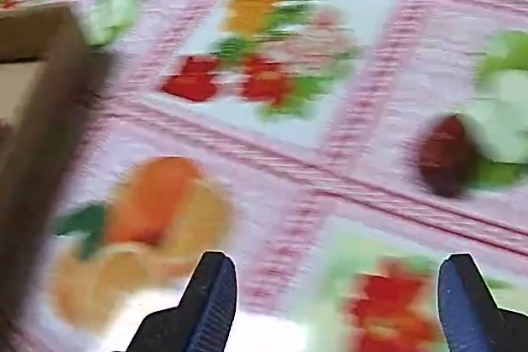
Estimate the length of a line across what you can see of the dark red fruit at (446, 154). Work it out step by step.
Physical size: about 2.6 cm
Opposite edges: (427, 185), (465, 126)
Apparent size = sqrt((465 - 427)^2 + (185 - 126)^2) = 70 px
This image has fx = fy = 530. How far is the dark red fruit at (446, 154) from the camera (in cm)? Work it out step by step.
Depth = focal length * physical size / apparent size = 530 * 2.6 / 70 = 19.7 cm
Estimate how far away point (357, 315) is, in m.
0.171
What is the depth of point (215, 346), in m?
0.090
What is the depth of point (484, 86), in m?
0.221
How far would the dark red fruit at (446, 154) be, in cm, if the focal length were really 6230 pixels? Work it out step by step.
Depth = focal length * physical size / apparent size = 6230 * 2.6 / 70 = 231.4 cm
